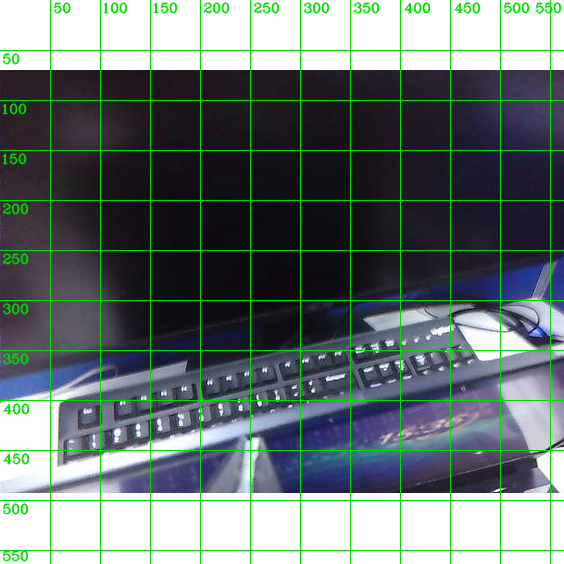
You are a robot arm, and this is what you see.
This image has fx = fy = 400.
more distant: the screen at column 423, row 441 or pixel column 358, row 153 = The screen at column 423, row 441
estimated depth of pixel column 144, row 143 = 10.0 inches
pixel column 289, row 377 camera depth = 16.3 inches
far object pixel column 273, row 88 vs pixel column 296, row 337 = Pixel column 296, row 337
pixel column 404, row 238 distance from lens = 14.6 inches
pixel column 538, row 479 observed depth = 14.4 inches
